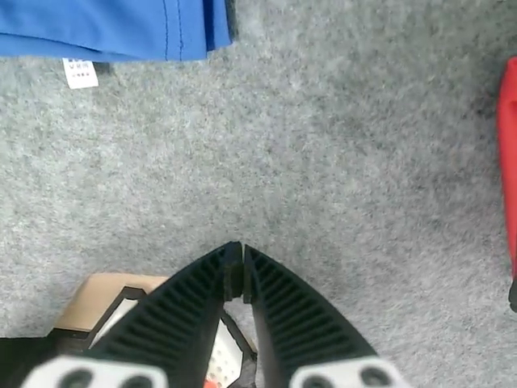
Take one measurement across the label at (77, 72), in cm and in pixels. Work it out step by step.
True size ≈ 1.6 cm
Edge pixels: (65, 74), (94, 70)
Size in pixels = sqrt((94 - 65)^2 + (74 - 70)^2) = 29 px
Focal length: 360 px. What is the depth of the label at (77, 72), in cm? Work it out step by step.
Distance = focal length * true size / size in pixels = 360 * 1.6 / 29 = 19.9 cm
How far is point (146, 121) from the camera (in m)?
0.193
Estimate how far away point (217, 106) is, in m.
0.185
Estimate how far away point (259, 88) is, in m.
0.178
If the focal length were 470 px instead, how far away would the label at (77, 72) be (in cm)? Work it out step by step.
Distance = focal length * true size / size in pixels = 470 * 1.6 / 29 = 25.9 cm
